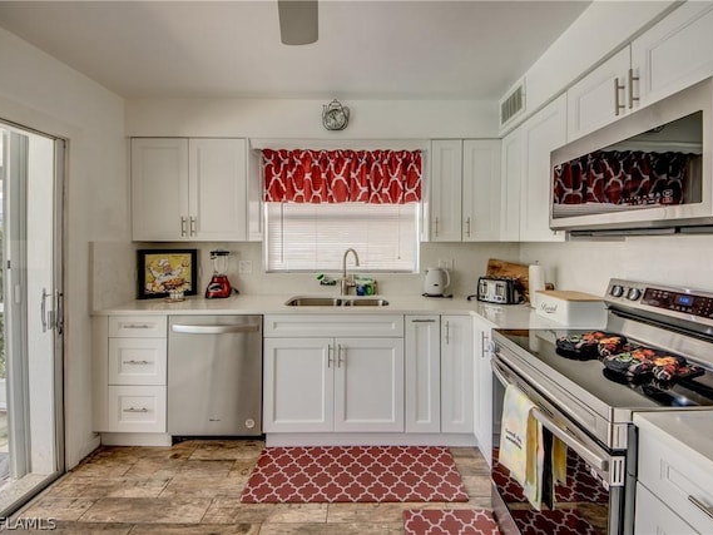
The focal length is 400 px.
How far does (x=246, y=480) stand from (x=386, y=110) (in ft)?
8.30

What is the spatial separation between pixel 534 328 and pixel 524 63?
153 cm

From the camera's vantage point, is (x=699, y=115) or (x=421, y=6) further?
(x=421, y=6)

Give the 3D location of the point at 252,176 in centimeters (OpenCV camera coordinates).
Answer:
(-77, -68, 299)

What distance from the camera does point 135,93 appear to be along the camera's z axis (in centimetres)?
278

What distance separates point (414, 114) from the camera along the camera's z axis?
2.85 m

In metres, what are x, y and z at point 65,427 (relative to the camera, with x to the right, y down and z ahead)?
(-1.69, 0.93, 2.37)

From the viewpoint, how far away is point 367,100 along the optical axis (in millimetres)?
2840

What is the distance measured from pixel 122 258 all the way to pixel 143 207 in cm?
40

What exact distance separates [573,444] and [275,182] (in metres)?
2.53

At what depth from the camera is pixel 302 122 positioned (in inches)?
113

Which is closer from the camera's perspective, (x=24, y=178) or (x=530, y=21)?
(x=530, y=21)

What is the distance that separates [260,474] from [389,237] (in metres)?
1.87

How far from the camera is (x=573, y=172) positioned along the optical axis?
1729mm

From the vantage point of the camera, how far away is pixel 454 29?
6.28 feet

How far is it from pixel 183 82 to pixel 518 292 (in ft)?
8.52

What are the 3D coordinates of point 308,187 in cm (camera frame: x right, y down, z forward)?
(-36, -60, 300)

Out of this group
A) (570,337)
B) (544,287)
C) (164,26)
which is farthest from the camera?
(544,287)

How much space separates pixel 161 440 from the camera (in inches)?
104

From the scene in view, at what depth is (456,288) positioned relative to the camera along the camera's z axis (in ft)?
10.3

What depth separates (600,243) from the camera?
6.89ft

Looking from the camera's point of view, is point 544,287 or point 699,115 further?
point 544,287

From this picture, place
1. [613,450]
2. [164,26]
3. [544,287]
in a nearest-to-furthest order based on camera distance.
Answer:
[613,450]
[164,26]
[544,287]
